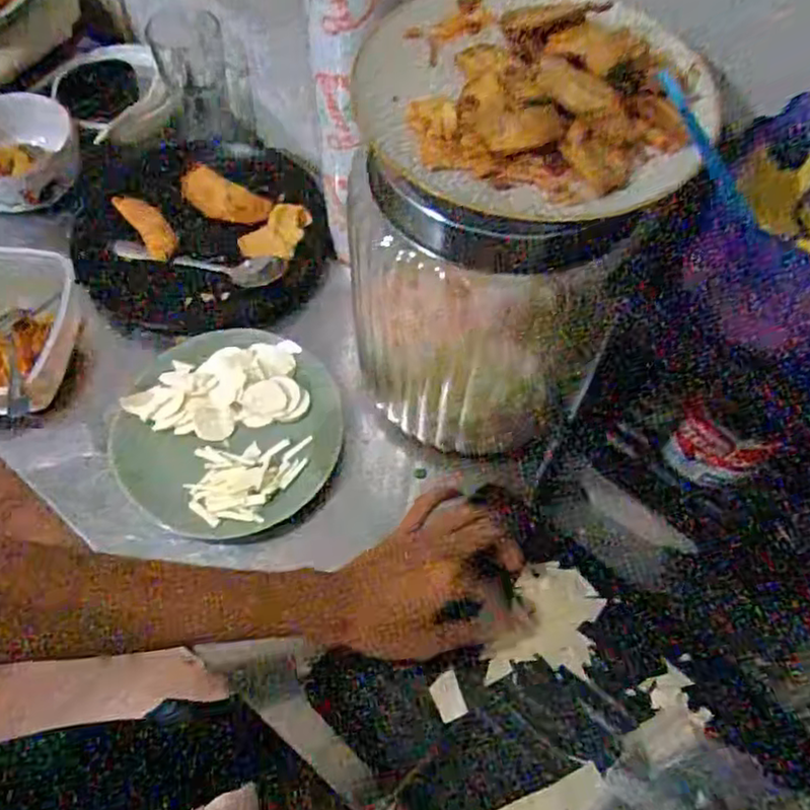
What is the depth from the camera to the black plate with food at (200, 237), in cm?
73.4
